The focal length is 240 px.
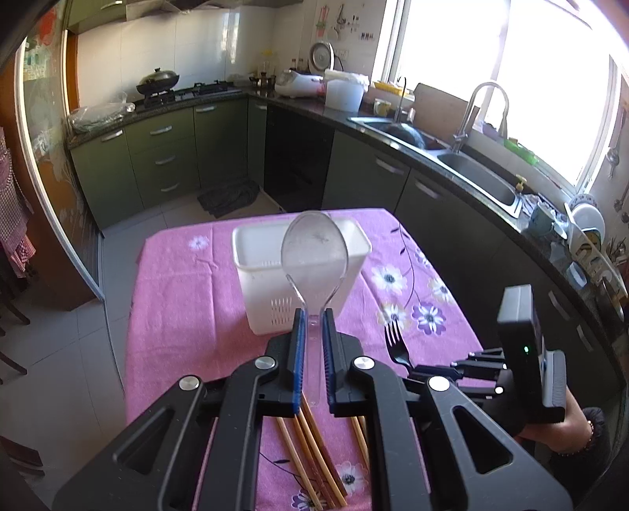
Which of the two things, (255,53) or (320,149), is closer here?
(320,149)

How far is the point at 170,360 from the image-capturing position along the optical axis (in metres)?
0.279

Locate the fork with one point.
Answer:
(395, 346)

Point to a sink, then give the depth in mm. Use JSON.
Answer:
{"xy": [472, 173], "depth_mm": 881}

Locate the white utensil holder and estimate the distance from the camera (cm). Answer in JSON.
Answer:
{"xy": [256, 271], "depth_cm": 22.2}

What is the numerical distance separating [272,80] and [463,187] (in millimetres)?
1691

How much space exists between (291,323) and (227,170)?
1695 mm

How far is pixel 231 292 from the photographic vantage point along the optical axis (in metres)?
0.377

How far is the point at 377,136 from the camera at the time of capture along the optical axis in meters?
0.815

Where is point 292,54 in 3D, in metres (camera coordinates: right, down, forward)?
(-0.155, -1.616, 1.422)

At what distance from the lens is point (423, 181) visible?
72.6cm

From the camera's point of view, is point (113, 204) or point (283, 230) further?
point (113, 204)

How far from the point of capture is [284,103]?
3.635ft

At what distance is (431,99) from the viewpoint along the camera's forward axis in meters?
0.982

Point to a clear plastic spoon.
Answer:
(315, 256)

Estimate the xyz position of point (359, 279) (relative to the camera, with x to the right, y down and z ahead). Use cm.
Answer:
(8.5, 4.0, 43.0)

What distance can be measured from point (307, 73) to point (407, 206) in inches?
43.45

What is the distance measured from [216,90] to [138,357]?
1.761m

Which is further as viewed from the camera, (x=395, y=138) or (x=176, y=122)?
(x=176, y=122)

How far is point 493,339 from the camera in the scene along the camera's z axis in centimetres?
68.4

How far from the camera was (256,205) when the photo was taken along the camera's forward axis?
5.637 feet
